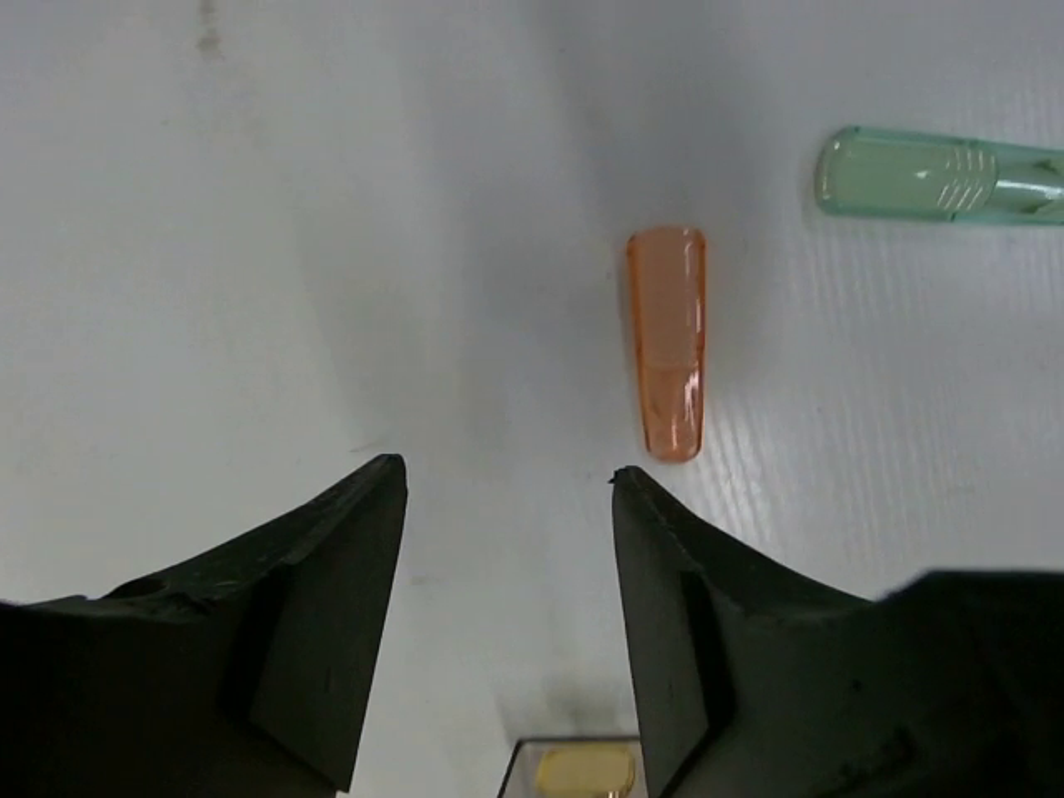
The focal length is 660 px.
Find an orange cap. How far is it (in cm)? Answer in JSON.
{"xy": [665, 343], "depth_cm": 23.1}
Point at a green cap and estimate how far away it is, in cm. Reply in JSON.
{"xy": [940, 175], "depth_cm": 20.1}
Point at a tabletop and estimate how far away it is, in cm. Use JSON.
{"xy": [251, 251], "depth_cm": 26.6}
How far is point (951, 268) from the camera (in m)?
0.216
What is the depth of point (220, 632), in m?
0.065
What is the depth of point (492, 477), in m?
0.268
